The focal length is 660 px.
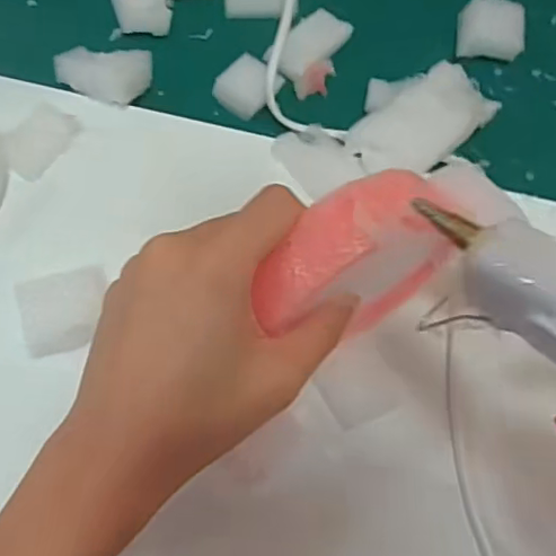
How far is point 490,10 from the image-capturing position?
1.302 feet

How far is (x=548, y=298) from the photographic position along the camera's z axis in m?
0.185

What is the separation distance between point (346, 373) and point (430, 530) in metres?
0.070

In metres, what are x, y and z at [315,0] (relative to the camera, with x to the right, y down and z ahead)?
(0.024, -0.175, 0.410)

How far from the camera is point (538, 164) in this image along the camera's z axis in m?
0.381

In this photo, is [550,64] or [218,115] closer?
[218,115]

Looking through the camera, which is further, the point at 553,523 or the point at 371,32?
the point at 371,32

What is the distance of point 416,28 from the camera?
414 mm

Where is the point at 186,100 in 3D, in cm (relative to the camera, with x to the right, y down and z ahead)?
(-5.2, -10.1, 36.8)

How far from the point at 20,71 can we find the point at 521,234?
30.1 centimetres

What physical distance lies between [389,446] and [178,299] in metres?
0.138

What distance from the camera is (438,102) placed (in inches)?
14.21

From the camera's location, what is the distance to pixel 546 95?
40.2 cm

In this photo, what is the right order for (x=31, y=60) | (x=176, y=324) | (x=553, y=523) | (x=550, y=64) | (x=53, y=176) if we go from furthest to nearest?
1. (x=550, y=64)
2. (x=31, y=60)
3. (x=53, y=176)
4. (x=553, y=523)
5. (x=176, y=324)

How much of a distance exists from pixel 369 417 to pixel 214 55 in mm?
223

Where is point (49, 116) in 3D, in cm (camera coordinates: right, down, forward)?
(-12.2, -8.6, 33.7)

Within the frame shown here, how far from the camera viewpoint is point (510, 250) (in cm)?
19.2

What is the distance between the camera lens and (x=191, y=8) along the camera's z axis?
0.396m

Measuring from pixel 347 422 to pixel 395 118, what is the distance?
0.159 metres

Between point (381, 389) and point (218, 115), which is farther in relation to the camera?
point (218, 115)

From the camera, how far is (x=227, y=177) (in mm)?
353

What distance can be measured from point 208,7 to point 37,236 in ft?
0.594

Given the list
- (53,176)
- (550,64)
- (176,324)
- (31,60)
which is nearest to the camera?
(176,324)
